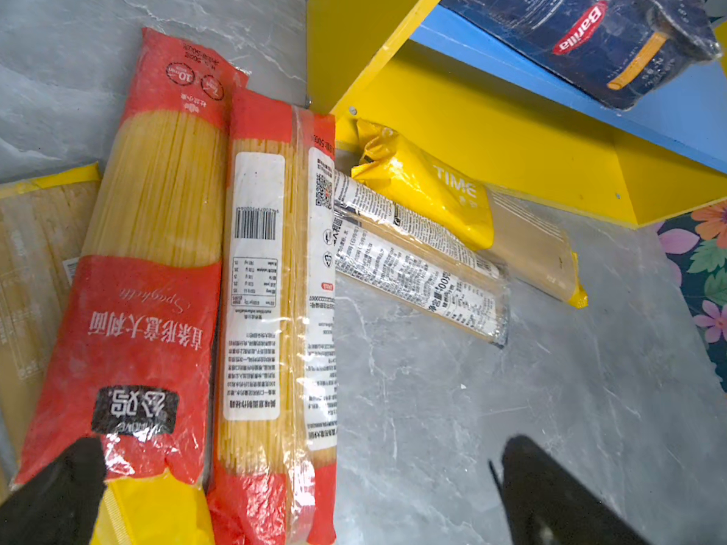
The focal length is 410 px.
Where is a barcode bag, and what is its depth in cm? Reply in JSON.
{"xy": [275, 458], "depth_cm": 24.7}
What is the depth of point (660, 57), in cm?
28.6
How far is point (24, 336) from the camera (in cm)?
21.6
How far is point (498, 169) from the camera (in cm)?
47.1
